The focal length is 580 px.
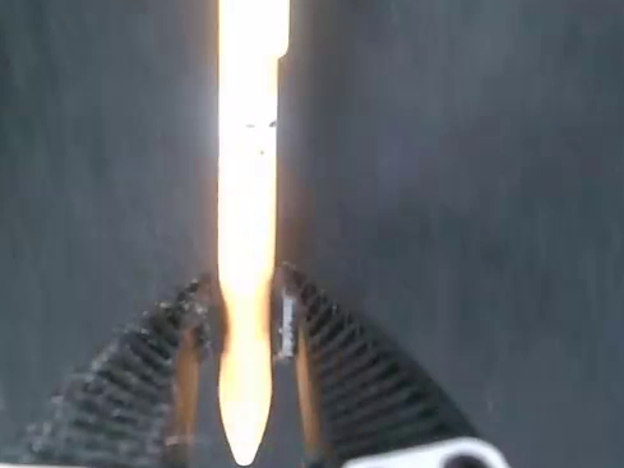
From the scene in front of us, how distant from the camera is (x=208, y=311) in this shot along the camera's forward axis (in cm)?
12.0

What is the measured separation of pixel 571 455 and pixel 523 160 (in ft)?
0.33

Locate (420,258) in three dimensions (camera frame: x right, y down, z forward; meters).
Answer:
(0.030, 0.007, 0.162)

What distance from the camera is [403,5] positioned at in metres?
0.14

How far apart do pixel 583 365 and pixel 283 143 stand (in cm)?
11.5

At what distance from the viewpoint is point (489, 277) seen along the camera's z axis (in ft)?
0.55

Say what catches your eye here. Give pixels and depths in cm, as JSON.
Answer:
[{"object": "yellow pen", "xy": [252, 103], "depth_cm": 12.1}]

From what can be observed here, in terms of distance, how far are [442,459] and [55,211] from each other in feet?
0.36

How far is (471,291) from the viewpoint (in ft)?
0.55

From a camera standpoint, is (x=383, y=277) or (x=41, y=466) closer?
(x=41, y=466)

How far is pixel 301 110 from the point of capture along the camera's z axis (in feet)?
0.47

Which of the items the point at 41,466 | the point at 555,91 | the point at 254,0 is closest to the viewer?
the point at 41,466

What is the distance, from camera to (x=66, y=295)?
0.15 m

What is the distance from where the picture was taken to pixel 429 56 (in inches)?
5.73

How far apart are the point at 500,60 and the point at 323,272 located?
0.07 metres

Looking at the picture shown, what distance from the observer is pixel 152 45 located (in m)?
0.14

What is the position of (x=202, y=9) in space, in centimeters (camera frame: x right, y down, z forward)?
(-2.6, -5.3, 13.4)

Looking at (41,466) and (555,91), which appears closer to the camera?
(41,466)
